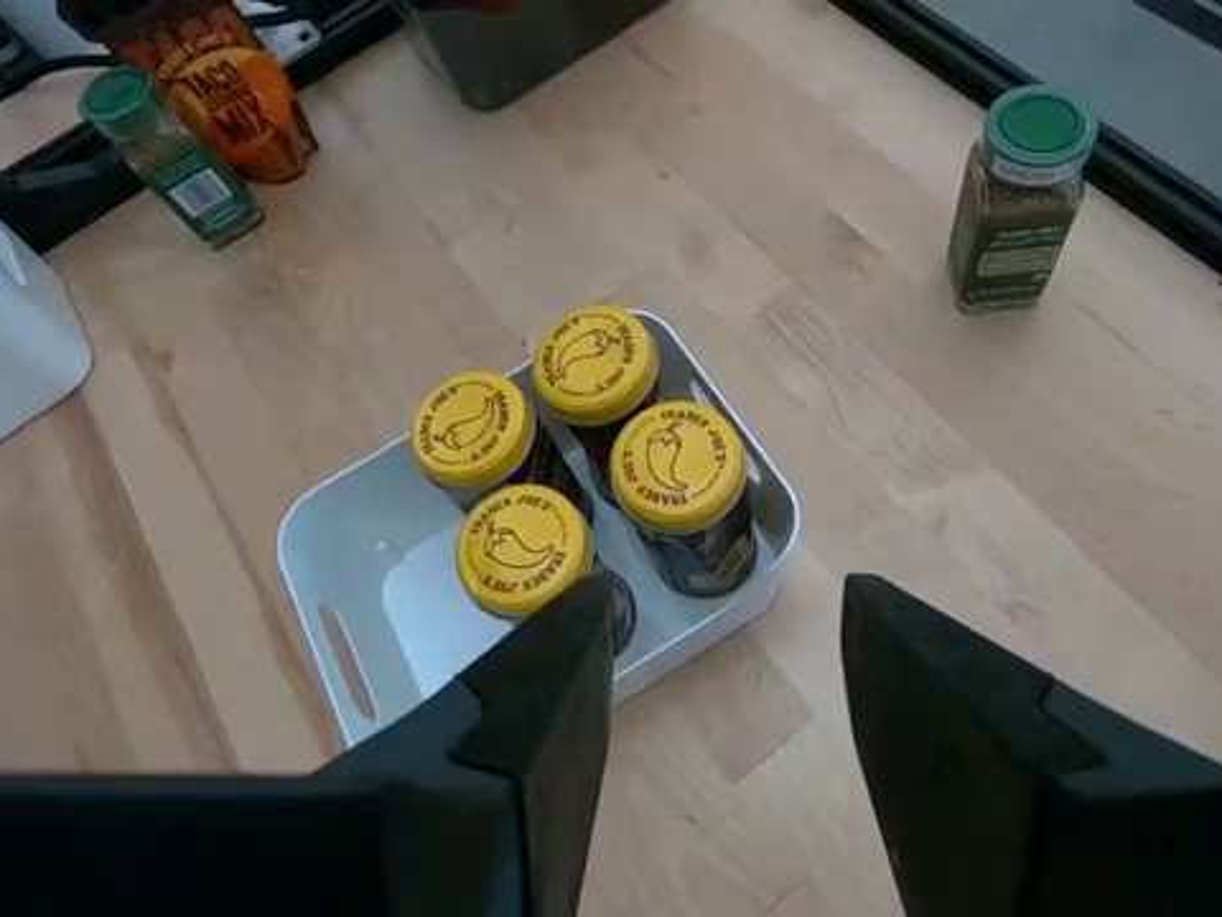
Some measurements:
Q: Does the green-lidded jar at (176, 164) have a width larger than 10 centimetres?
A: No.
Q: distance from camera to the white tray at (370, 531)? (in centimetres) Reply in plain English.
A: I'd say 39.8 centimetres.
